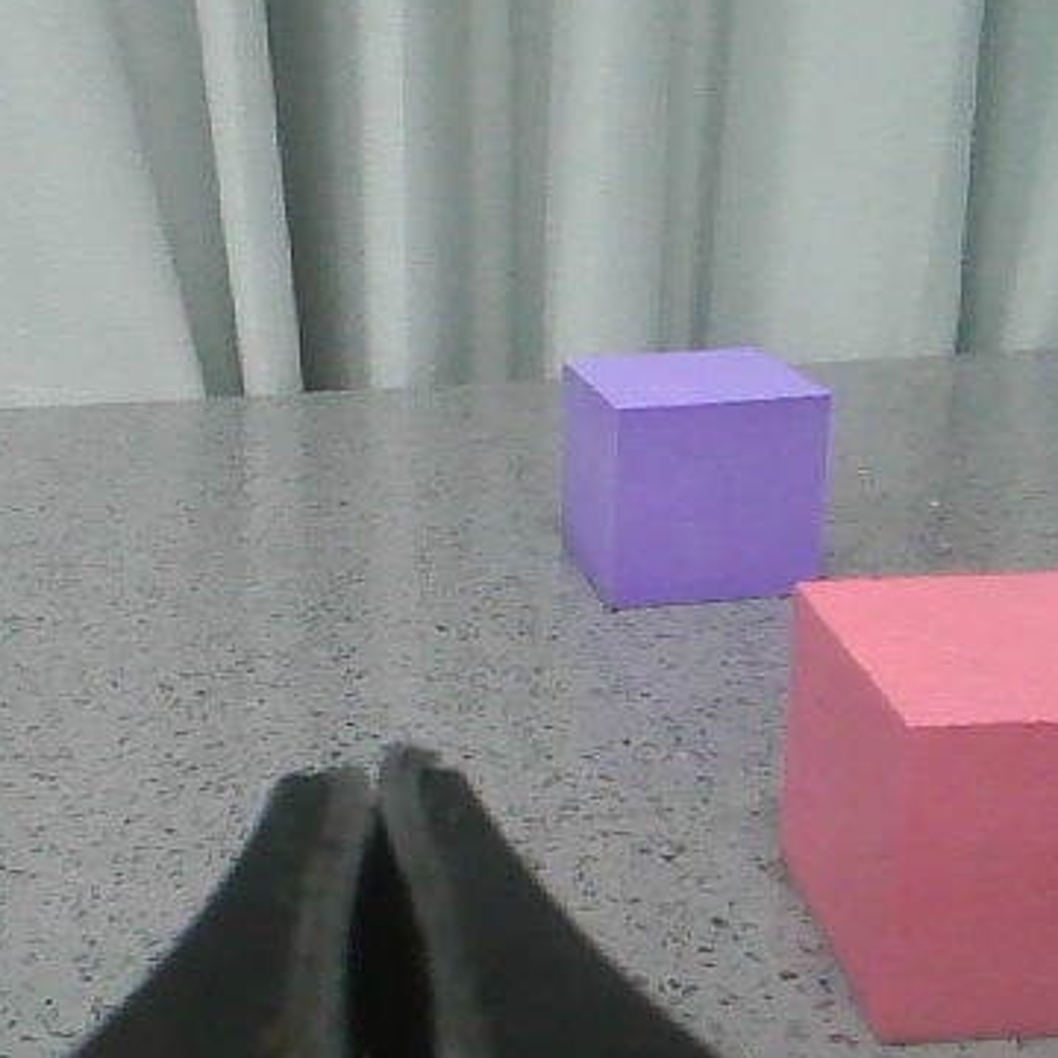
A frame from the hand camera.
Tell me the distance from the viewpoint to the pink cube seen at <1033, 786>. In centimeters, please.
22.3 cm, roughly.
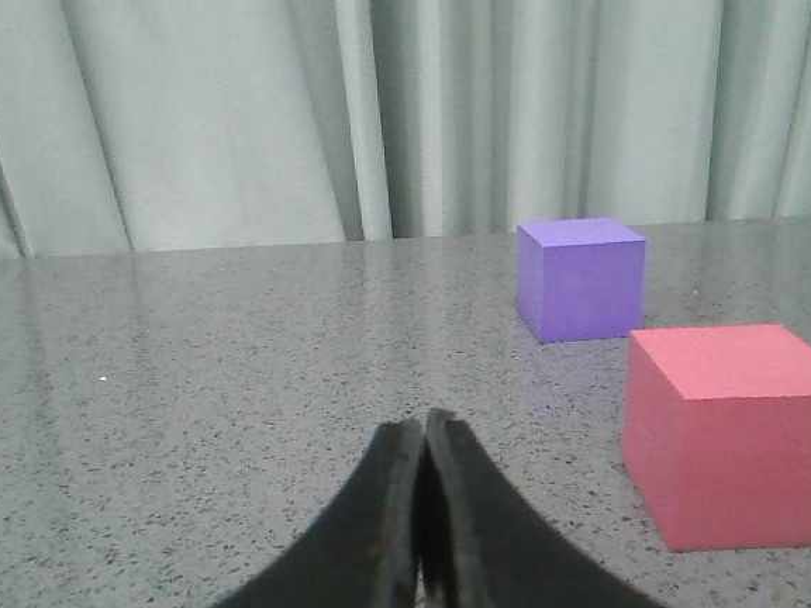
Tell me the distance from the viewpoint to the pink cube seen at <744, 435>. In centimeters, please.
22.3 cm, roughly.
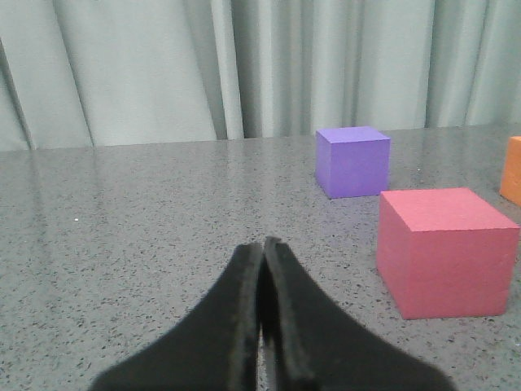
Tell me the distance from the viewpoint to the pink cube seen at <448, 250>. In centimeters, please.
22.3 cm, roughly.
